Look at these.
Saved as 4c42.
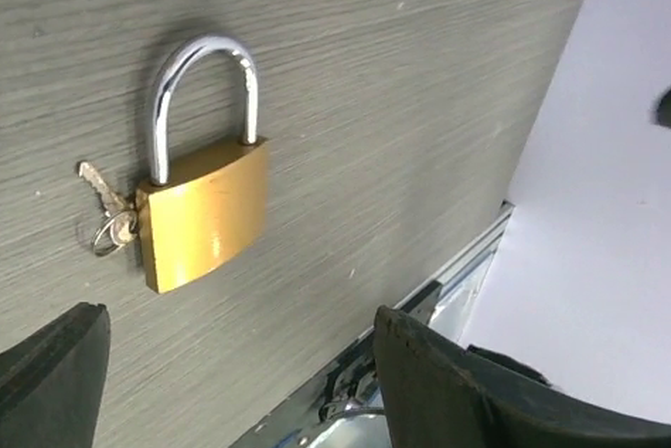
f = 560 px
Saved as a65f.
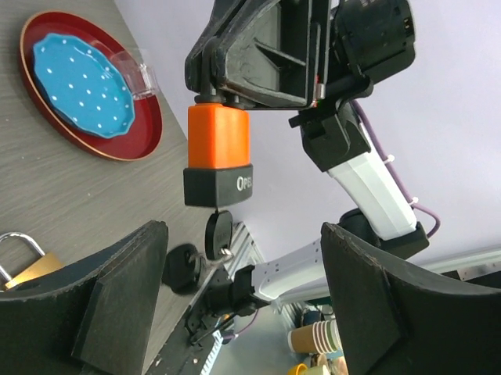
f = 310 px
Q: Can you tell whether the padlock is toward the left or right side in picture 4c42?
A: Left.
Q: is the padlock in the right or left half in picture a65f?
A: Left.
